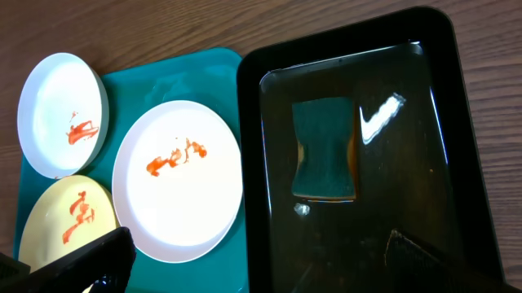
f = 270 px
- Forward distance along the tool axis, fingertips to the green sponge? Roughly is fine.
- 15 cm
- How far do I need to slide sideways to line up with the green sponge? Roughly is fine.
- 6 cm right
